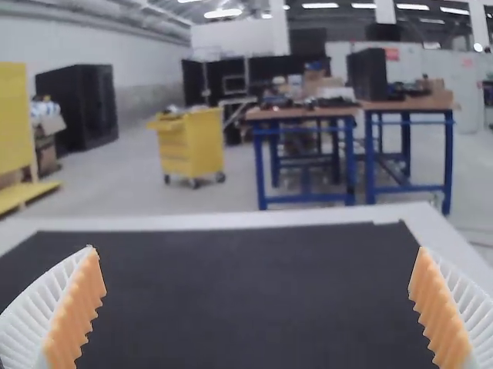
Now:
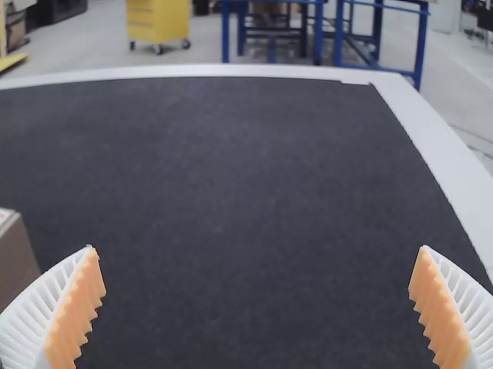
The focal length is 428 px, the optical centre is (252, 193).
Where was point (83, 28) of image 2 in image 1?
[115, 157]
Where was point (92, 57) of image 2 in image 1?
[127, 190]
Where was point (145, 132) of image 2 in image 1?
[190, 291]
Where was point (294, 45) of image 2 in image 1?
[327, 172]
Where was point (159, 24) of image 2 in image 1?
[193, 157]
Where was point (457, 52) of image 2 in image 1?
[485, 152]
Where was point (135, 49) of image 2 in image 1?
[171, 183]
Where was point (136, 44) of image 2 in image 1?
[171, 177]
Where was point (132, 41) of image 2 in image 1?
[167, 175]
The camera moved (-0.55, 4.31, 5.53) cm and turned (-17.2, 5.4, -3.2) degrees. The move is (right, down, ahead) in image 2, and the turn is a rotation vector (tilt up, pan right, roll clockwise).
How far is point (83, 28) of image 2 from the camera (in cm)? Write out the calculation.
Match in image 1: (115, 157)
Lens distortion: too large to triangulate
Depth ≈ 527.3 cm
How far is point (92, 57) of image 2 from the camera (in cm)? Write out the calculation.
Match in image 1: (127, 190)
Lens distortion: too large to triangulate
Depth ≈ 392.5 cm
